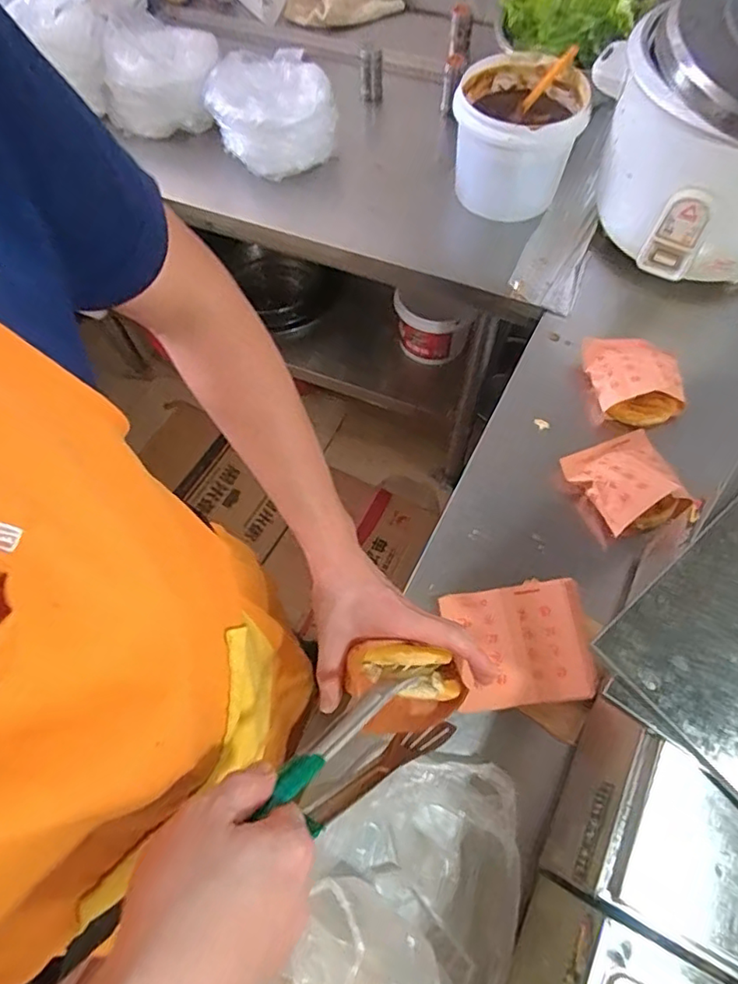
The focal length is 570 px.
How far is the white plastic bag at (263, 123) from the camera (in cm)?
89.5
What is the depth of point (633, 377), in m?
0.722
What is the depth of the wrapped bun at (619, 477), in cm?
68.4
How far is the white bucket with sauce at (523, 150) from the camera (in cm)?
82.6
